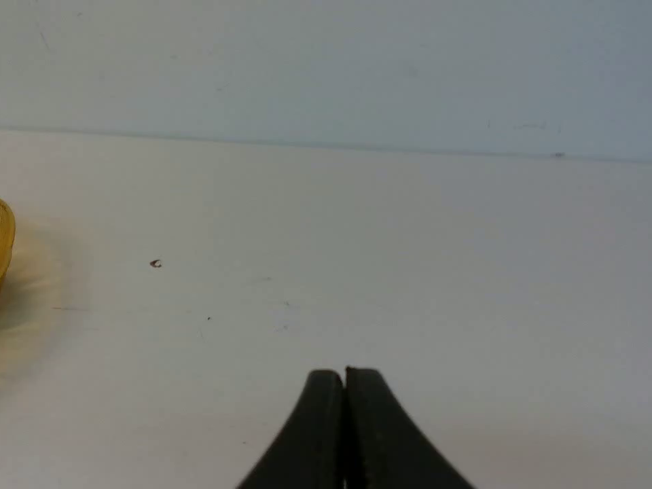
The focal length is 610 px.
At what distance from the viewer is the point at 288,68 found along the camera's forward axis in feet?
1.791

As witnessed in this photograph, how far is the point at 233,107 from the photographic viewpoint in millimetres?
571

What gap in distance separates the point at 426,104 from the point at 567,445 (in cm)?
34.1

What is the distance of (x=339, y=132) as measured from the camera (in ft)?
1.898

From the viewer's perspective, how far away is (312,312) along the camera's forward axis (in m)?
0.380

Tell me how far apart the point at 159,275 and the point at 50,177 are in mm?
175

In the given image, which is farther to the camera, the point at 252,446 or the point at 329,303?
the point at 329,303

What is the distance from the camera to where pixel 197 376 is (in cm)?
33.3

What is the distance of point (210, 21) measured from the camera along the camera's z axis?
1.728 feet

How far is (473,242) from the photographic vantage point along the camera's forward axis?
452 mm

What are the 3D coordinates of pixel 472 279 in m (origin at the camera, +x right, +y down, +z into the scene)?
(0.098, 0.024, 0.414)

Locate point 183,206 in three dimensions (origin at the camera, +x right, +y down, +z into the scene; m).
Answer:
(-0.111, -0.030, 0.481)

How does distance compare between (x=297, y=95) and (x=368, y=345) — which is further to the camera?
(x=297, y=95)

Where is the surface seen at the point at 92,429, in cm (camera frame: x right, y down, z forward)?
(-11.5, 9.1, 30.1)

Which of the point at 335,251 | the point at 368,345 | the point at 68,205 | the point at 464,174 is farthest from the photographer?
the point at 464,174

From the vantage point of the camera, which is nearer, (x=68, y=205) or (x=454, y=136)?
(x=68, y=205)

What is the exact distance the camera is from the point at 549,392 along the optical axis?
33.2cm

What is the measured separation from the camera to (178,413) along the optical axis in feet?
1.022

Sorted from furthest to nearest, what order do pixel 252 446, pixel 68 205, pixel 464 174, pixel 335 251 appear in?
pixel 464 174
pixel 68 205
pixel 335 251
pixel 252 446

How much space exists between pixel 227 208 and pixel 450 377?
0.226 metres

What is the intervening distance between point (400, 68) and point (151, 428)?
37.2 cm

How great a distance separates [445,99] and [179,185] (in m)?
0.246

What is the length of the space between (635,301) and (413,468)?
1.226ft
